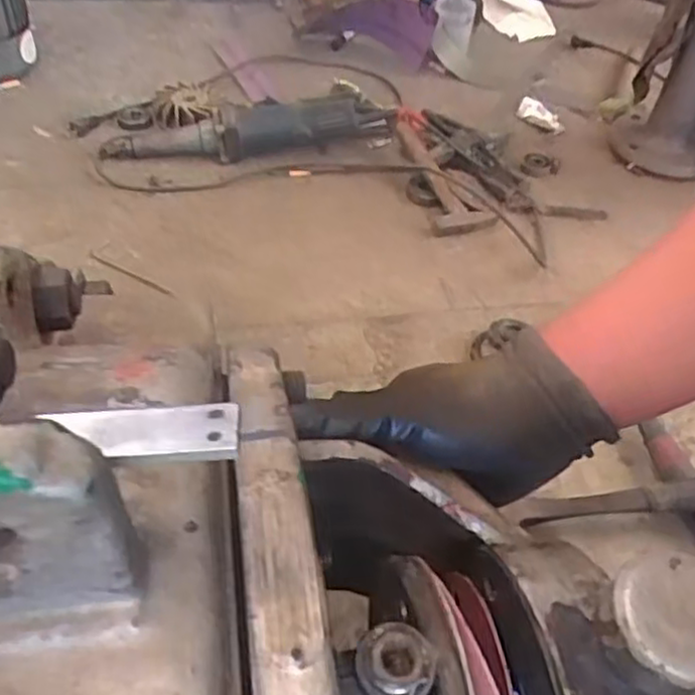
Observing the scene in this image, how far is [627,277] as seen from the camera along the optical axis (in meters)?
0.38

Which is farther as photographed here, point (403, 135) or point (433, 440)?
point (403, 135)

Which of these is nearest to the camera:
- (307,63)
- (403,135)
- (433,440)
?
(433,440)

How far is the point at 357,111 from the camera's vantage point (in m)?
1.11

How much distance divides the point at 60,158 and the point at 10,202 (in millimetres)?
111

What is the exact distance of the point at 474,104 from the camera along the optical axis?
126.2cm

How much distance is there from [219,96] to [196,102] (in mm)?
47

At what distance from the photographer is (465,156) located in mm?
1066

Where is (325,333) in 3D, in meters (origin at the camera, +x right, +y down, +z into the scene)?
(-0.025, -0.016, 0.835)

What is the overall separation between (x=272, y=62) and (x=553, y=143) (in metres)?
0.51

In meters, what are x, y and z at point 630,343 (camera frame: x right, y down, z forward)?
(0.141, -0.002, 0.364)

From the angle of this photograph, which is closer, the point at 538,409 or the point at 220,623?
the point at 220,623

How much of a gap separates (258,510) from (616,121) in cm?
117.7

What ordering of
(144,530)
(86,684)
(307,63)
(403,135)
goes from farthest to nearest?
(307,63)
(403,135)
(144,530)
(86,684)

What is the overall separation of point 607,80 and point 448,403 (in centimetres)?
113.3

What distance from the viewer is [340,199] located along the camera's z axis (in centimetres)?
102.3

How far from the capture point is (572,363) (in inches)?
14.48

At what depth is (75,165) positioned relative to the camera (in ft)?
3.35

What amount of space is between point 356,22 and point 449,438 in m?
1.15

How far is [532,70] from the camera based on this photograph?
4.357ft

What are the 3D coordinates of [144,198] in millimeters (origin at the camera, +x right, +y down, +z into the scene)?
(-273, -200, 979)

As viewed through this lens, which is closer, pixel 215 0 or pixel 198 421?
pixel 198 421

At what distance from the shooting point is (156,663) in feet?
0.54
